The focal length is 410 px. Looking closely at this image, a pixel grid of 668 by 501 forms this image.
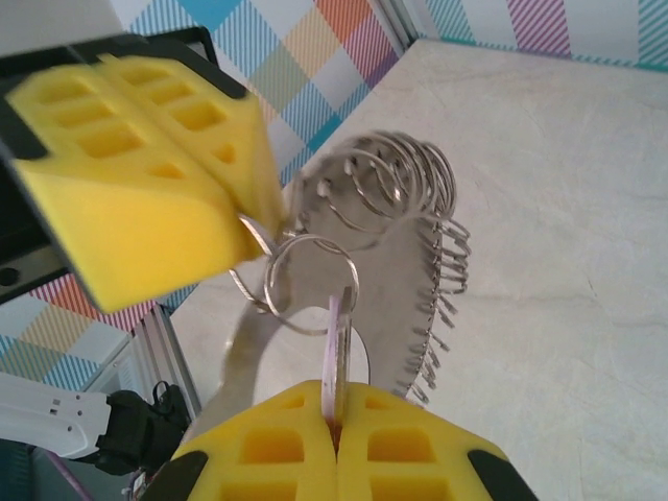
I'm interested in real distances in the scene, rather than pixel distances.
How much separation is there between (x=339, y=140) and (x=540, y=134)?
1.129 feet

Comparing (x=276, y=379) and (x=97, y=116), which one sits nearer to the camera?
(x=97, y=116)

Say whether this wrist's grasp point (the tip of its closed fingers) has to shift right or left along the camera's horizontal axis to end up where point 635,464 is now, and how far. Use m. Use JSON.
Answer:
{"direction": "right", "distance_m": 0.236}

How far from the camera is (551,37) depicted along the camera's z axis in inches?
21.95

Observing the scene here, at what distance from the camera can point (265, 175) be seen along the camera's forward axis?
0.085m

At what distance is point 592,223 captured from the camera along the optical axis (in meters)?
0.423

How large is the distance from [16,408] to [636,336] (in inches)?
23.58

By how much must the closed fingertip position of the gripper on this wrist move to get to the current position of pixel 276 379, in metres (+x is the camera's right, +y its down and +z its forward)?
(-0.073, 0.138, 0.464)

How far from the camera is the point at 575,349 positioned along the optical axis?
37.6 centimetres

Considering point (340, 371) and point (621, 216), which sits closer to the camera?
point (340, 371)

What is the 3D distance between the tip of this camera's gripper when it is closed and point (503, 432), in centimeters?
35.0

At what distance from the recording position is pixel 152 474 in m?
0.544

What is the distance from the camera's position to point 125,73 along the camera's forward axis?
0.325 ft

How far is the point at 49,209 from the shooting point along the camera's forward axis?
0.235ft

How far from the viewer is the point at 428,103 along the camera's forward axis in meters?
0.657

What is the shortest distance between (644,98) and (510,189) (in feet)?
0.558

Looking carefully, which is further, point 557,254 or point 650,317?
point 557,254

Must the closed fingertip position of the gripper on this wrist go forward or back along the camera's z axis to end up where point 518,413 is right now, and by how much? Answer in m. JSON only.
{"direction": "forward", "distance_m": 0.283}

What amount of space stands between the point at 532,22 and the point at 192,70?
0.621 meters

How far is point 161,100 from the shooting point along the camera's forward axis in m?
0.093

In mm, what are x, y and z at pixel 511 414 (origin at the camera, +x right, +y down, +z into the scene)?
(170, 152, 379)

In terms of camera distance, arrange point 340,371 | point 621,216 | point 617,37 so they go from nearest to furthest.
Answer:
point 340,371, point 621,216, point 617,37

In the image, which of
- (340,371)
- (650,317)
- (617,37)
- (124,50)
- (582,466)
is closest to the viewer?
(340,371)

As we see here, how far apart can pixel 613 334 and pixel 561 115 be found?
0.286 metres

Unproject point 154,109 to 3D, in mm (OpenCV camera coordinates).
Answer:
(-37, -31, 88)

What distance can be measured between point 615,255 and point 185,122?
0.438m

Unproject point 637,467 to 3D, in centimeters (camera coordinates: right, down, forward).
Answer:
(23.8, 16.6, 31.5)
